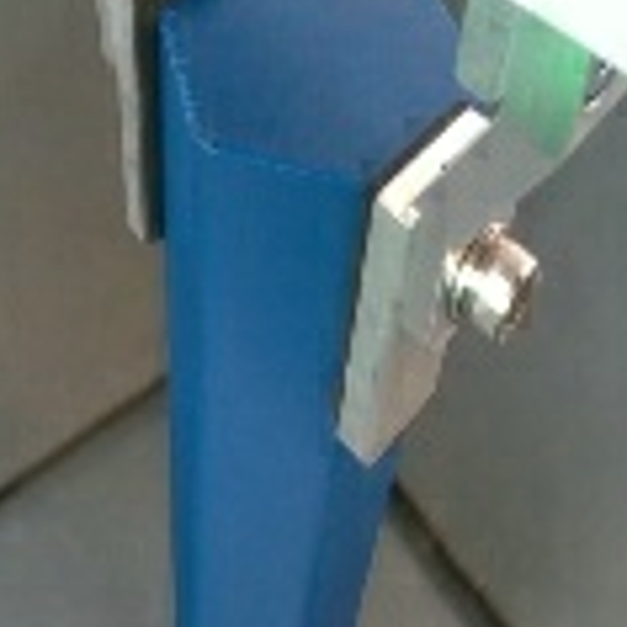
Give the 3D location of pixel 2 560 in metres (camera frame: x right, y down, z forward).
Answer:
(-0.110, 0.065, 0.281)

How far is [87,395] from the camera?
1.005 feet

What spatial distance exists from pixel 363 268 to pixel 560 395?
0.575 feet

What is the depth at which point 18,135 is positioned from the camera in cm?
29.2

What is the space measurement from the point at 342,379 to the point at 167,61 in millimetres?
49

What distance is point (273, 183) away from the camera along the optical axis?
12.5 centimetres

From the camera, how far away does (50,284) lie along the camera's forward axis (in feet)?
0.979

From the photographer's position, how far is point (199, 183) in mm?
129

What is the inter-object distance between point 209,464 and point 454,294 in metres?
0.064

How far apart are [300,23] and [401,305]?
4.4 centimetres

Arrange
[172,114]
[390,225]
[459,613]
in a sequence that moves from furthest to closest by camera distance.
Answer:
[459,613] > [172,114] > [390,225]

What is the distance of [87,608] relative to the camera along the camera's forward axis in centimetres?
27.6

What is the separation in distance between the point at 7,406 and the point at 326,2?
0.189m

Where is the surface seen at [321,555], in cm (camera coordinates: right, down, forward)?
(0.2, 3.8, 17.3)

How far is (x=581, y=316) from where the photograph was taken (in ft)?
0.937

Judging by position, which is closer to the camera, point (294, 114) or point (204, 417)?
point (294, 114)

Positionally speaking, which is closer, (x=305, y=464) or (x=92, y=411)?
(x=305, y=464)

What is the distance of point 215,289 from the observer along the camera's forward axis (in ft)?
0.453

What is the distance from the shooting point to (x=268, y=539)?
0.563 ft

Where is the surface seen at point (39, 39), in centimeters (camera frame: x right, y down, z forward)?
(-9.7, -7.2, 29.6)

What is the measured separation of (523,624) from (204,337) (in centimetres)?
17.4

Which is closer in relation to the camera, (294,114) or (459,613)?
(294,114)

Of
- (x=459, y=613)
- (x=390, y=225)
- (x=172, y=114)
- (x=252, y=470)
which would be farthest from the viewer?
(x=459, y=613)
